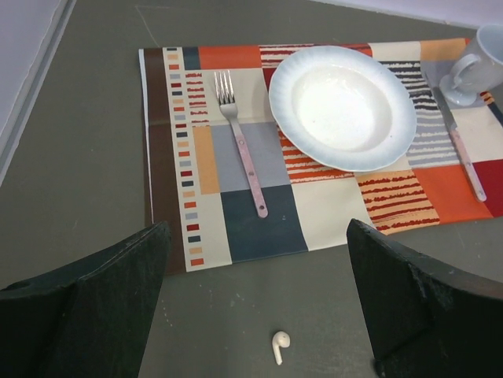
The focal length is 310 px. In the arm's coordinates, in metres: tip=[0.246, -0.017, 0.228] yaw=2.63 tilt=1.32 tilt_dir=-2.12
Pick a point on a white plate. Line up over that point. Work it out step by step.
White plate: at (341, 106)
Going straight down, the gripper lands at: (230, 289)
Error right in the picture ≈ 0.151 m
Error up in the picture ≈ 0.256 m
Picture right, in the arm's axes = (cos(yaw), sin(yaw)) = (cos(2.63), sin(2.63)) = (-0.872, 0.490)
Picture up, in the arm's axes = (-sin(yaw), cos(yaw)) = (-0.490, -0.872)
Move = error right * picture right + error up * picture up = 0.151 * (-0.872, 0.490) + 0.256 * (-0.490, -0.872) = (-0.257, -0.149) m
Goal = tip + move = (0.246, -0.017) + (-0.257, -0.149) = (-0.011, -0.166) m
Distance to move = sqrt((-0.257)^2 + (-0.149)^2) = 0.297 m
Lined up to begin with (within 0.02 m)? 0.297 >= 0.02, so no
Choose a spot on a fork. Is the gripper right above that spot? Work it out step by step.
Fork: at (225, 98)
Going straight down, the gripper lands at: (230, 289)
Error right in the picture ≈ -0.017 m
Error up in the picture ≈ 0.258 m
Picture right, in the arm's axes = (cos(yaw), sin(yaw)) = (cos(2.63), sin(2.63)) = (-0.872, 0.490)
Picture up, in the arm's axes = (-sin(yaw), cos(yaw)) = (-0.490, -0.872)
Move = error right * picture right + error up * picture up = -0.017 * (-0.872, 0.490) + 0.258 * (-0.490, -0.872) = (-0.112, -0.233) m
Goal = tip + move = (0.246, -0.017) + (-0.112, -0.233) = (0.134, -0.250) m
Distance to move = sqrt((-0.112)^2 + (-0.233)^2) = 0.259 m
Lined up (within 0.02 m)? 0.259 >= 0.02, so no
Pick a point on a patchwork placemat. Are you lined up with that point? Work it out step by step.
Patchwork placemat: at (198, 190)
Going straight down, the gripper lands at: (230, 289)
Error right in the picture ≈ -0.044 m
Error up in the picture ≈ 0.115 m
Picture right, in the arm's axes = (cos(yaw), sin(yaw)) = (cos(2.63), sin(2.63)) = (-0.872, 0.490)
Picture up, in the arm's axes = (-sin(yaw), cos(yaw)) = (-0.490, -0.872)
Move = error right * picture right + error up * picture up = -0.044 * (-0.872, 0.490) + 0.115 * (-0.490, -0.872) = (-0.018, -0.122) m
Goal = tip + move = (0.246, -0.017) + (-0.018, -0.122) = (0.228, -0.139) m
Distance to move = sqrt((-0.018)^2 + (-0.122)^2) = 0.123 m
Lined up (within 0.02 m)? 0.123 >= 0.02, so no
